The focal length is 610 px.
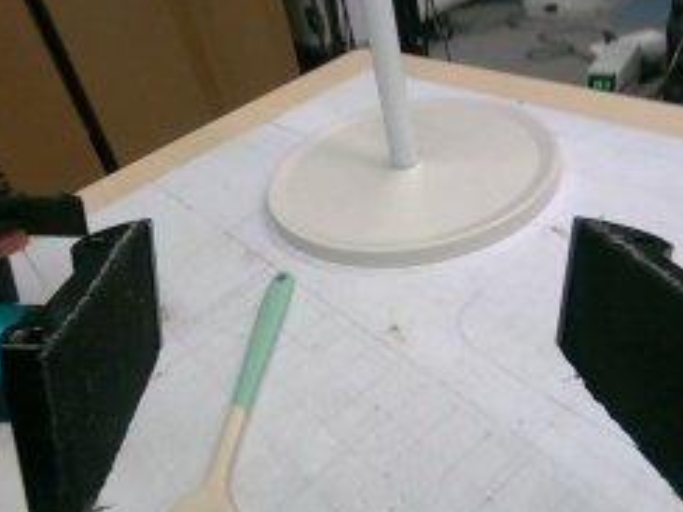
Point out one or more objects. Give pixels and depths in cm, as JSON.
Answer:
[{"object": "brush", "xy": [236, 426], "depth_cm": 29.4}]

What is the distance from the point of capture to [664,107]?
0.478 meters

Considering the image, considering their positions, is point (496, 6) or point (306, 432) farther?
point (496, 6)

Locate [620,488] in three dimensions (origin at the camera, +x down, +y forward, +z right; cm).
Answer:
(8.8, 24.0, 10.5)

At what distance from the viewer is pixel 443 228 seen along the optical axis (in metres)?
0.376

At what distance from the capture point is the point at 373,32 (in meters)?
0.385

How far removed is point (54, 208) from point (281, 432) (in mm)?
175

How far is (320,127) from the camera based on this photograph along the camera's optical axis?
0.549m

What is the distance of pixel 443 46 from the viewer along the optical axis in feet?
7.925

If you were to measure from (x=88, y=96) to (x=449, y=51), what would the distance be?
4.418ft

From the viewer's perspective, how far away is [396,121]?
16.52 inches

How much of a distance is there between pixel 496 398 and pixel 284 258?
0.174 metres

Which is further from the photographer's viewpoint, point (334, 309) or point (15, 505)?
point (334, 309)

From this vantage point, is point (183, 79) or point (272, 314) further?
point (183, 79)

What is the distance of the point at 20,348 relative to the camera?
6.9 centimetres

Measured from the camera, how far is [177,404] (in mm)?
320

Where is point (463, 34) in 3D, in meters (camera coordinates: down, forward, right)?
(-0.892, 2.456, 0.487)

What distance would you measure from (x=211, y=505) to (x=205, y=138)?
44.0 cm
